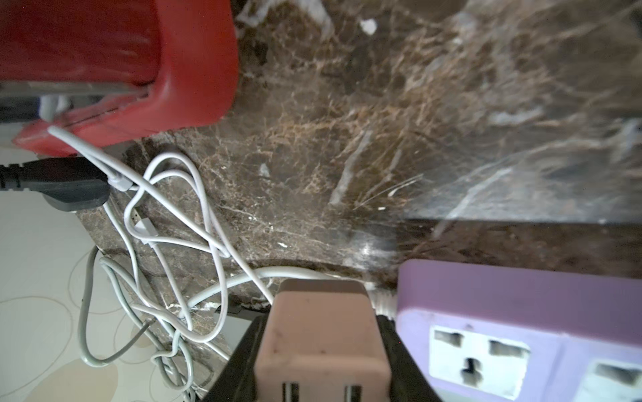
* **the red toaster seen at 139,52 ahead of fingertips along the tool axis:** 0.024 m.
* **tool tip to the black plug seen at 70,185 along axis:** 0.082 m.
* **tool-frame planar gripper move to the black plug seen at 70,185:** Left 0.173 m and up 0.027 m.
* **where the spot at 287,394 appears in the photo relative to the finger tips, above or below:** Below.
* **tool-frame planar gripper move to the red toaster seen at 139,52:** Left 0.059 m and up 0.096 m.
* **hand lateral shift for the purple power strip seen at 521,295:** Right 0.079 m.
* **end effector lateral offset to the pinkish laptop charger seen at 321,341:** Right 0.001 m.
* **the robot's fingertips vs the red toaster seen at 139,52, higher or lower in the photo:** Lower.
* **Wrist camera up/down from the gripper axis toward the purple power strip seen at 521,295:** Up.
